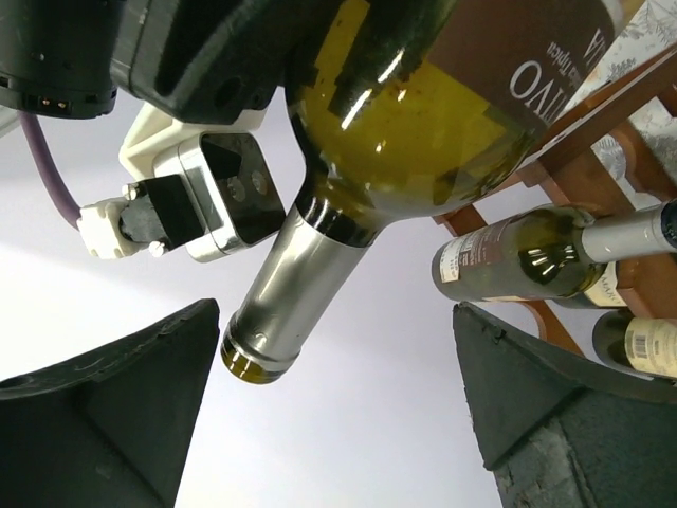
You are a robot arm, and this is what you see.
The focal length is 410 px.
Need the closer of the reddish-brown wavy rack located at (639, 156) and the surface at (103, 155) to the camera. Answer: The reddish-brown wavy rack located at (639, 156) is nearer the lens.
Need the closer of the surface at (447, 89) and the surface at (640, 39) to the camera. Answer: The surface at (447, 89) is nearer the lens.
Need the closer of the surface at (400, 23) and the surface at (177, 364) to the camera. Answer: The surface at (400, 23) is nearer the lens.
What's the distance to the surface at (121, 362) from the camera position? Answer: That's 8.8 centimeters.
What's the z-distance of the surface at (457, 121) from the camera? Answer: The camera is 9.3 centimeters from the surface at (457, 121).
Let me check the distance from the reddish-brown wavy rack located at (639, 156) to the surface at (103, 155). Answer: roughly 72.2 centimeters
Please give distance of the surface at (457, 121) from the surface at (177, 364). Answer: Just about 9.4 centimeters.
